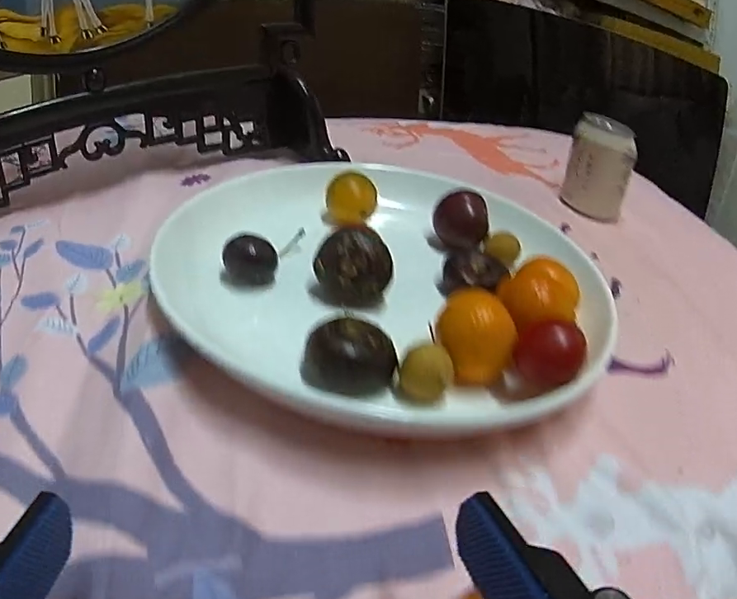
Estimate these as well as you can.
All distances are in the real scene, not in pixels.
need distance the spot at x=531, y=356 to the spot at x=673, y=387 Answer: about 5.4 in
Estimate depth: the spot at x=143, y=533. Answer: about 5.8 in
Distance between the spot at x=426, y=508 and the spot at x=143, y=533 please Answer: about 4.1 in
What distance separates the spot at x=263, y=186 from the camera? Answer: about 13.4 in
How far from the camera would you say the spot at x=673, y=387 is? Answer: about 10.4 in
Compare the spot at x=185, y=92 with the spot at x=426, y=508: which one is closer to the camera? Answer: the spot at x=426, y=508
How do the spot at x=531, y=356 and the spot at x=323, y=412 compare, which is closer to the camera? Answer: the spot at x=323, y=412
